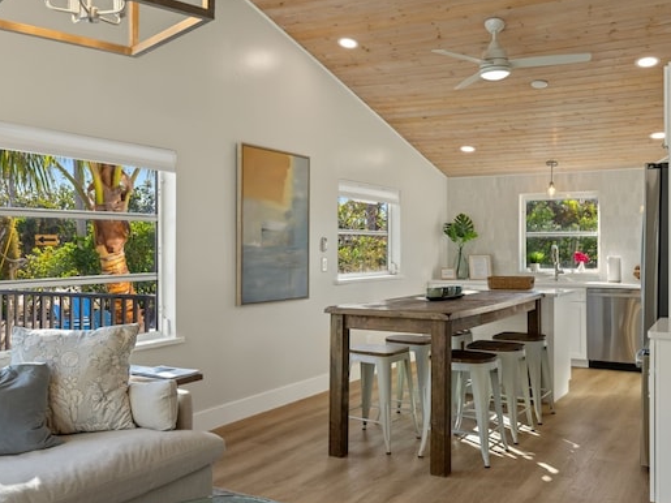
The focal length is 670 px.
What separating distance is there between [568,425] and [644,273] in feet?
4.56

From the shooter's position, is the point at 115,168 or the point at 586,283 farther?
the point at 586,283

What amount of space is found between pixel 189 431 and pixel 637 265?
19.1 feet

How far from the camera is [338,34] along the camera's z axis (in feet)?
17.5

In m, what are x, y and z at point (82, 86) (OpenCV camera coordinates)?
(-1.43, -0.93, 3.82)

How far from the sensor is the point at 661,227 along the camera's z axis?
388cm

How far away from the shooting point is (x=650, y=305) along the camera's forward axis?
3.93 metres

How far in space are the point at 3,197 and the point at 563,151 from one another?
5485 mm

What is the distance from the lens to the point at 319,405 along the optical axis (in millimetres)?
5418

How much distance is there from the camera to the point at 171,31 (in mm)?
2034

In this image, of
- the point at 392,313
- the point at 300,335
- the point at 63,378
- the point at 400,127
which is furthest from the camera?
the point at 400,127

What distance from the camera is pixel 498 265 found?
8.10 meters

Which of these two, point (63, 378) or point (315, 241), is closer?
point (63, 378)

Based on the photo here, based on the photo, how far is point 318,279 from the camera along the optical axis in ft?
19.3

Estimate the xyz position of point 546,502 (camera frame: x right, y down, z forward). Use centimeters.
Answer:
(105, 125, 334)

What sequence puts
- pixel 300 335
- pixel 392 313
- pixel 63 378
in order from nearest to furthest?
1. pixel 63 378
2. pixel 392 313
3. pixel 300 335

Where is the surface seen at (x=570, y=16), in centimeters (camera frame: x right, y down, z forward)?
(163, -163, 462)

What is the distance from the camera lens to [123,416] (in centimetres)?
298

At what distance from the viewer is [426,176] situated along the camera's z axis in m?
7.82

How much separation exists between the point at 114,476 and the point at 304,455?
1.79m

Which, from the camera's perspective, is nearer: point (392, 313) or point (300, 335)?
point (392, 313)

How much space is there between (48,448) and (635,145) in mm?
6026

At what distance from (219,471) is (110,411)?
43.3 inches
